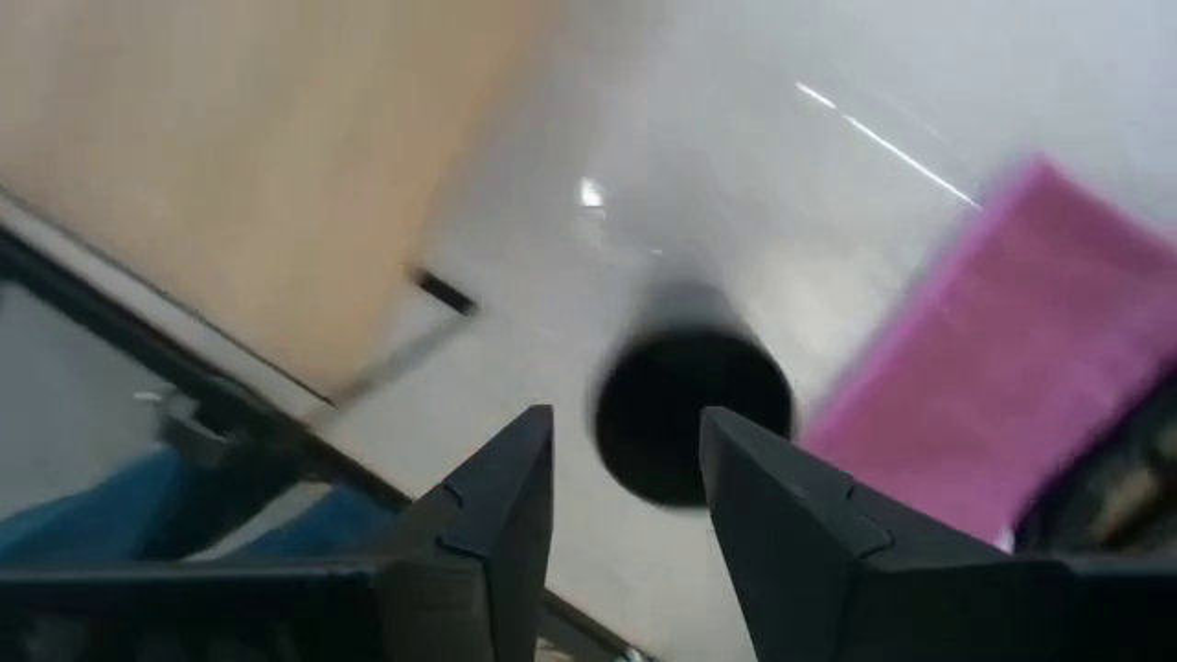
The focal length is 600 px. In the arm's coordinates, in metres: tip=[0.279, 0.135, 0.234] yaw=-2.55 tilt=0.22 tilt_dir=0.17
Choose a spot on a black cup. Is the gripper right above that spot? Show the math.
Black cup: at (692, 365)
Where the gripper would land: (692, 255)
Error right in the image ≈ 0.006 m
Error up in the image ≈ -0.023 m
Image right, in the arm's axes = (cos(yaw), sin(yaw)) = (cos(-2.55), sin(-2.55)) = (-0.830, -0.558)
Image up, in the arm's axes = (-sin(yaw), cos(yaw)) = (0.558, -0.830)
Move = error right × image right + error up × image up = 0.006 × (-0.830, -0.558) + (-0.023) × (0.558, -0.830) = (-0.018, 0.016) m
New position = tip + move = (0.279, 0.135) + (-0.018, 0.016) = (0.261, 0.151) m
Distance to move = √((-0.018)² + 0.016²) = 0.024 m
Lined up (within 0.02 m)? 0.024 ≥ 0.02, so no
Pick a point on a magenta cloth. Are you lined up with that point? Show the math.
Magenta cloth: at (1016, 359)
Where the gripper would land: (692, 255)
Error right in the image ≈ 0.172 m
Error up in the image ≈ -0.049 m
Image right, in the arm's axes = (cos(yaw), sin(yaw)) = (cos(-2.55), sin(-2.55)) = (-0.830, -0.558)
Image up, in the arm's axes = (-sin(yaw), cos(yaw)) = (0.558, -0.830)
Move = error right × image right + error up × image up = 0.172 × (-0.830, -0.558) + (-0.049) × (0.558, -0.830) = (-0.170, -0.055) m
New position = tip + move = (0.279, 0.135) + (-0.170, -0.055) = (0.109, 0.080) m
Distance to move = √((-0.170)² + (-0.055)²) = 0.179 m
Lined up (within 0.02 m)? 0.179 ≥ 0.02, so no
